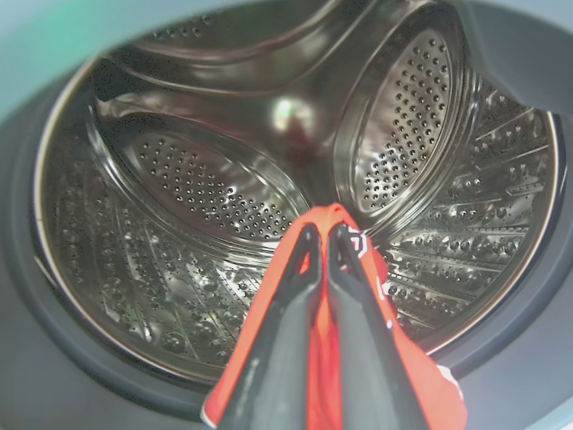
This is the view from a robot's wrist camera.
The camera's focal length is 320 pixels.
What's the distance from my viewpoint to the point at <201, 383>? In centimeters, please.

26.7 centimetres

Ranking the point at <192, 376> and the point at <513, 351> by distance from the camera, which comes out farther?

the point at <192, 376>

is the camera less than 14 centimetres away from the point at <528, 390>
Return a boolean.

false

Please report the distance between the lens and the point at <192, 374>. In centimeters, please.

26.8 centimetres

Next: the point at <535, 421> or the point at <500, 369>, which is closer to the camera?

the point at <535, 421>

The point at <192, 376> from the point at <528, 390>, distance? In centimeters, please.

25.3 centimetres

